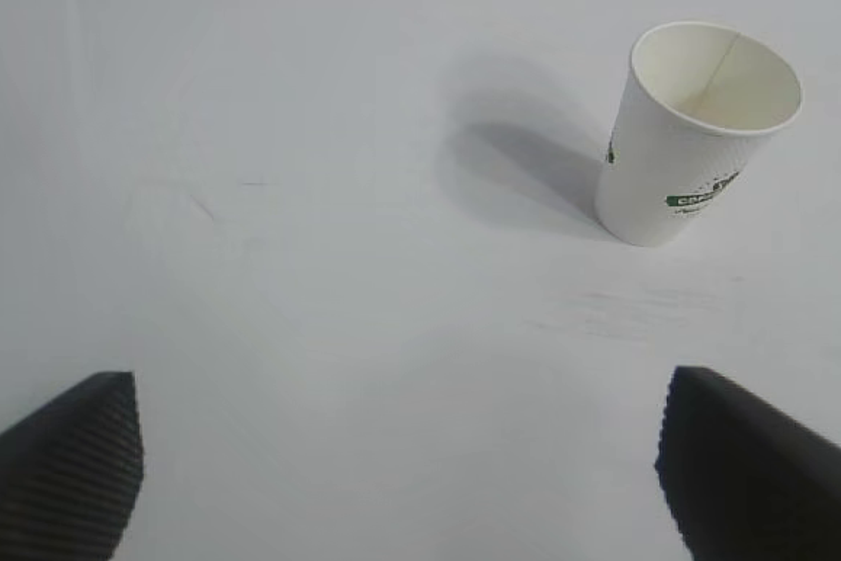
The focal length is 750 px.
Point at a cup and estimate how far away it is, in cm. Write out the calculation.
Position in the image: (708, 96)
Opposite edges: (595, 202), (754, 40)
Apparent size = sqrt((754 - 595)**2 + (202 - 40)**2) = 227 px
Actual size ~ 12.9 cm
Depth = focal length * actual size / apparent size = 750 * 12.9 / 227 = 42.6 cm
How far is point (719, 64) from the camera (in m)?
0.44
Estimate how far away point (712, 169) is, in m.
0.40
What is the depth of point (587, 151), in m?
0.53
